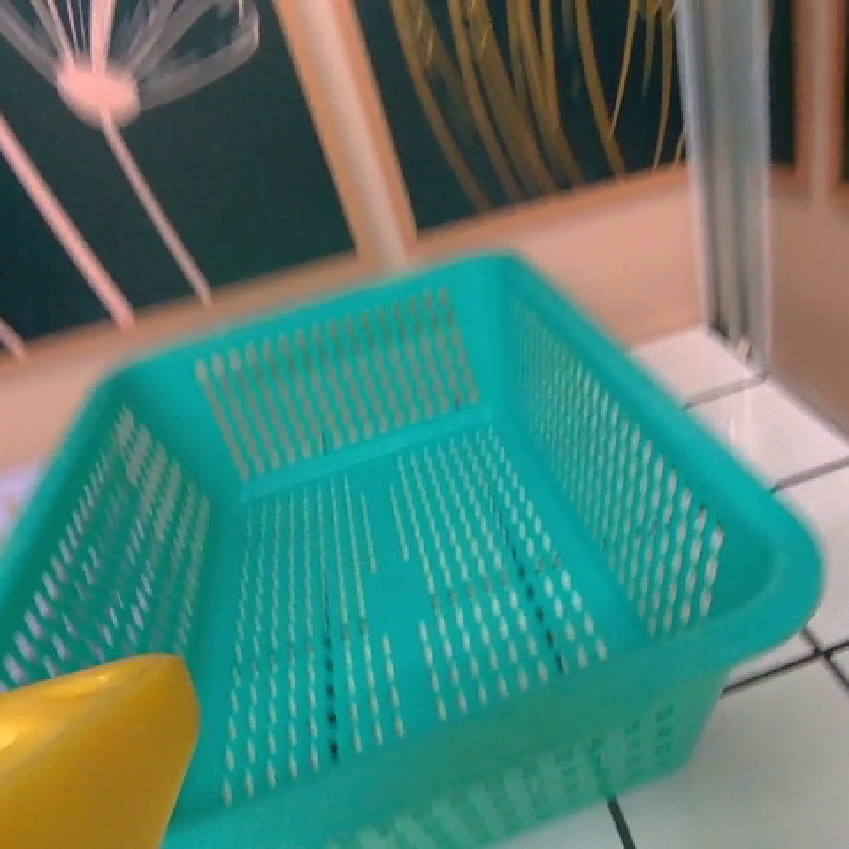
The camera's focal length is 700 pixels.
How far left or right of the fingertips is the teal basket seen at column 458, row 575? Answer in a sentence.
The horizontal offset in the image from the tool tip to the teal basket is 1.3 inches to the left.
How far forward until the jaws are level with the teal basket? Answer in a sentence.
In the gripper's forward direction, the gap from the tips to the teal basket measures 8.6 inches.
